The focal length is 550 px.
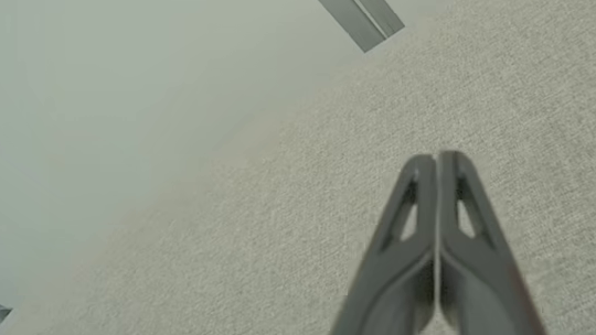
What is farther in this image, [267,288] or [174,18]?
[174,18]

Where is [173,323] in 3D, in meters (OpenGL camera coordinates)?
(-0.076, -0.098, -0.376)

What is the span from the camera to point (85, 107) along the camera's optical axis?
943 millimetres

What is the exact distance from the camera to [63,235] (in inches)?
45.42

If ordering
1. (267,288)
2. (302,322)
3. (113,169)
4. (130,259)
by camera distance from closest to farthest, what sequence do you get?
(302,322)
(267,288)
(130,259)
(113,169)

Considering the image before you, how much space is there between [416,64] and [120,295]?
0.954ft

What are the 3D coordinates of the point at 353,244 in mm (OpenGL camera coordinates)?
(30, -40, -290)

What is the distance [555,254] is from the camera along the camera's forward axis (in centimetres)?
20.0

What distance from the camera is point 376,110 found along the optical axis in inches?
14.41

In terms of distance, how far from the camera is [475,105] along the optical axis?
0.292 meters

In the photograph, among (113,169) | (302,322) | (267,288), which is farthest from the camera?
(113,169)

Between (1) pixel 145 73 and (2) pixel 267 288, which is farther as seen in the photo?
(1) pixel 145 73

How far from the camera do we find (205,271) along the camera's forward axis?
387 mm

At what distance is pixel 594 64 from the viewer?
0.245 m

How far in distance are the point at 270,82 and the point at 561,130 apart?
0.659 meters

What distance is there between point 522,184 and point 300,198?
0.161 m

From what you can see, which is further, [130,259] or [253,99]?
[253,99]

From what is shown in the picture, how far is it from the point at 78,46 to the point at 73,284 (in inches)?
16.81

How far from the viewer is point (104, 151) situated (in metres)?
0.999

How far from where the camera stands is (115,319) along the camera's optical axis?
44.6 cm

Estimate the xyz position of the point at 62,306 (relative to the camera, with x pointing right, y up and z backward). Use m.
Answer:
(-0.208, -0.125, -0.554)

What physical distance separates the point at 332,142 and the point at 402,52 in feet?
0.307

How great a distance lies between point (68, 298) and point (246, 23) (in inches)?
16.99
